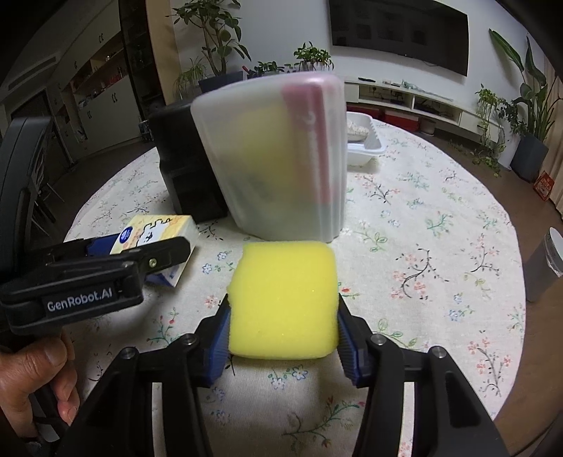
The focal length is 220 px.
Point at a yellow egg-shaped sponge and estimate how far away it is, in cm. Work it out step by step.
Pixel: (282, 289)
Opposite edges: (229, 300), (337, 300)
Size in the image = 337 − 229 = 108 px
Physical size ≈ 5.4 cm
Depth = focal length × physical size / size in the image = 220 × 5.4 / 108 = 11.0 cm
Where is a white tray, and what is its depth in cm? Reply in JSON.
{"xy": [360, 151], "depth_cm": 21.9}
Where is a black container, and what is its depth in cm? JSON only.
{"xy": [188, 176], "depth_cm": 17.2}
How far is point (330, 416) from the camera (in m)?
0.090
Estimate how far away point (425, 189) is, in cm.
21.4
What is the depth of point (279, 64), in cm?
142.8
